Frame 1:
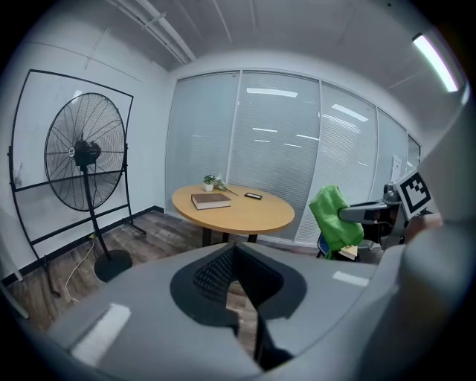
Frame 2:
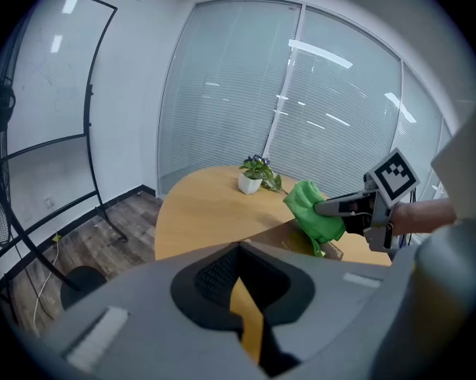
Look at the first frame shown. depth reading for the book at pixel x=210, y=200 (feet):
2
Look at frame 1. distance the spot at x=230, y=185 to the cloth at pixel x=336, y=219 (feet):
4
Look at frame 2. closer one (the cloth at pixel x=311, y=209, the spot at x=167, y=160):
cloth at pixel x=311, y=209
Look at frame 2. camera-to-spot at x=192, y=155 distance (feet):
3
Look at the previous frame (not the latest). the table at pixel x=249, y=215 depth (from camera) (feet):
2
